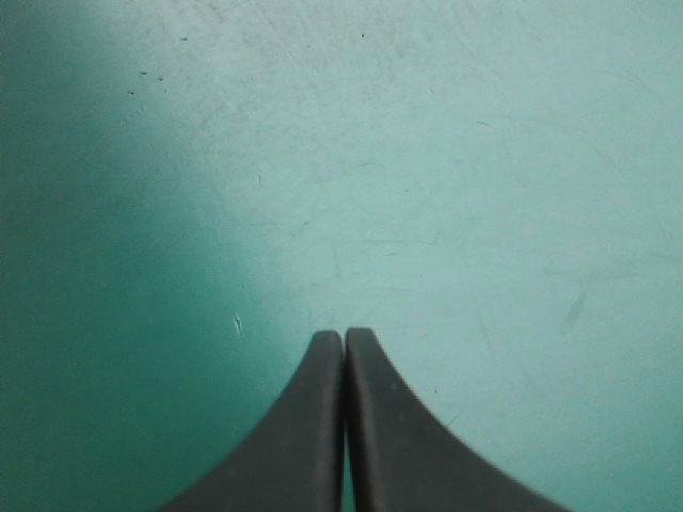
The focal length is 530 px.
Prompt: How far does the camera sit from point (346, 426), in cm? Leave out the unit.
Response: 10.3

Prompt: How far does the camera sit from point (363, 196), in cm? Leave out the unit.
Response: 24.8

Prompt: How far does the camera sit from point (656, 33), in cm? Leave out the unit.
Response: 27.5

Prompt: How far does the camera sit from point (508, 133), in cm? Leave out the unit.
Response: 25.8

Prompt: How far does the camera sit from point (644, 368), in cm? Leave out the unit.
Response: 21.2

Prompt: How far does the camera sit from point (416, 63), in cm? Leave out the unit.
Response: 27.7

